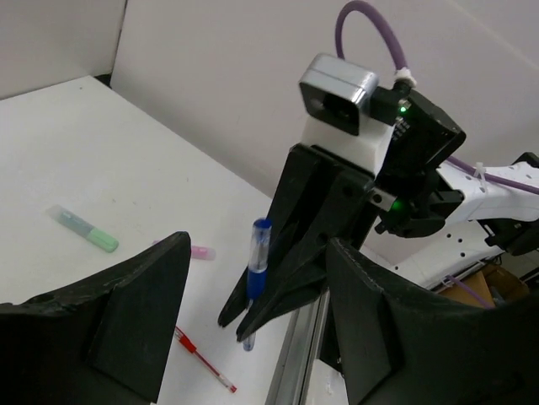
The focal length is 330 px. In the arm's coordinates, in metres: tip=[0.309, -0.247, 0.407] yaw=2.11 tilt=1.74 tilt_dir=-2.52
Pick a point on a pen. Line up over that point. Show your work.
Pen: at (256, 265)
Going straight down, the gripper lands: below the picture
Gap right in the picture: about 0.016 m
Gap up in the picture: about 0.017 m
Picture right, in the arm's axes = (cos(yaw), sin(yaw)) = (cos(2.11), sin(2.11)) = (-0.513, 0.858)
Picture up, in the arm's axes = (-sin(yaw), cos(yaw)) = (-0.858, -0.513)
Move = gap right * picture right + gap up * picture up = 0.016 * (-0.513, 0.858) + 0.017 * (-0.858, -0.513) = (-0.023, 0.005) m
Target = tip + move = (0.309, -0.247) + (-0.023, 0.005) = (0.286, -0.242) m
Length of the move = sqrt((-0.023)^2 + 0.005^2) = 0.024 m
Lined up before moving (within 0.02 m)? 0.024 >= 0.02, so no
